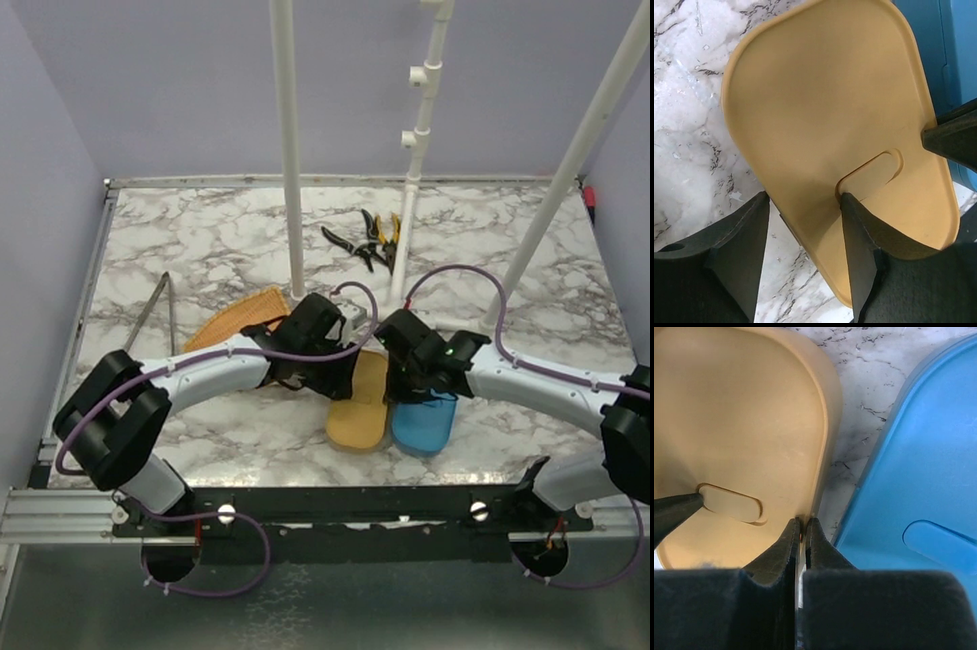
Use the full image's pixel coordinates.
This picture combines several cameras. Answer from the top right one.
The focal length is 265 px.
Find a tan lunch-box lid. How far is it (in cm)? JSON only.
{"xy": [822, 101], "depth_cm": 12.8}
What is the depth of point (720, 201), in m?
0.17
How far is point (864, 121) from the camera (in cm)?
13.9
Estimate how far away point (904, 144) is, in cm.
15.3
